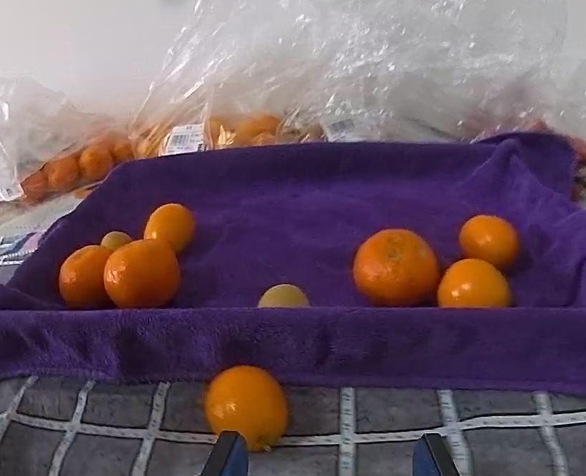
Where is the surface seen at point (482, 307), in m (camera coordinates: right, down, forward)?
(0.076, 0.026, 0.163)

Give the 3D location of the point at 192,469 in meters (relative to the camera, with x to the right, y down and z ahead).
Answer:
(-0.041, 0.088, 0.152)

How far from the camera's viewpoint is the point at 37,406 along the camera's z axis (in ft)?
0.61

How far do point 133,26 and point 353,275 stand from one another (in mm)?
445

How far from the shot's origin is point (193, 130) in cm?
43.0

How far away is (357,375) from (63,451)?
0.14 meters

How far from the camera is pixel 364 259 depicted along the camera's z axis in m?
0.21

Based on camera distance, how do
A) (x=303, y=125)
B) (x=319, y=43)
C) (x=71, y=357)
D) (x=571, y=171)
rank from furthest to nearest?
(x=319, y=43), (x=303, y=125), (x=571, y=171), (x=71, y=357)

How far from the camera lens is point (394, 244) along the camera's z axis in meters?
0.21

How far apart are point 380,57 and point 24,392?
1.170 feet

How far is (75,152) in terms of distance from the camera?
1.476 feet

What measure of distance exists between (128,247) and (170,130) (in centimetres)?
25.4

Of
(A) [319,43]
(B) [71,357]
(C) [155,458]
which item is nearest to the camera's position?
(C) [155,458]

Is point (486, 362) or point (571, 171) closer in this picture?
point (486, 362)

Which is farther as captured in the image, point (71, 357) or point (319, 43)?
point (319, 43)

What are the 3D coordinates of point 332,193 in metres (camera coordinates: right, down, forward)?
(0.029, -0.033, 0.329)

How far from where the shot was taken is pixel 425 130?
368mm

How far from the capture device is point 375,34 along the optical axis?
0.35 metres

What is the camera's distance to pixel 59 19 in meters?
0.47

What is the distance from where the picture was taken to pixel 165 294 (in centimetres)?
22.6

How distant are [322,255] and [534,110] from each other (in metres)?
0.24

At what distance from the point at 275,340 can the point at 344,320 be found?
0.03 meters

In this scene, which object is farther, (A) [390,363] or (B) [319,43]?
(B) [319,43]
